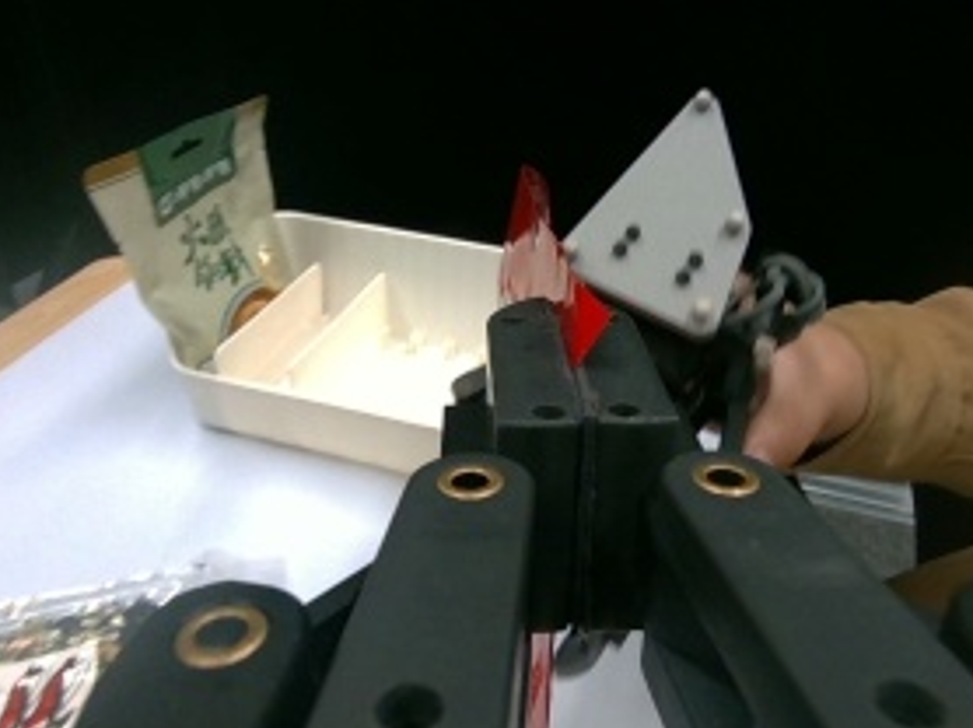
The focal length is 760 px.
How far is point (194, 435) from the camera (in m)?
0.474
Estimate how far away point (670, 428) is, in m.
0.087
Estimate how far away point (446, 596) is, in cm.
6.1
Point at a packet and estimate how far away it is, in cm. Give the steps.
Position in the image: (180, 194)
Edges: (169, 130), (252, 312)
Span in pixels = sqrt((252 - 169)^2 + (312 - 130)^2) = 200 px
Real span: about 12.3 cm
Distance from the camera = focal length * real span / span in pixels = 760 * 12.3 / 200 = 46.7 cm
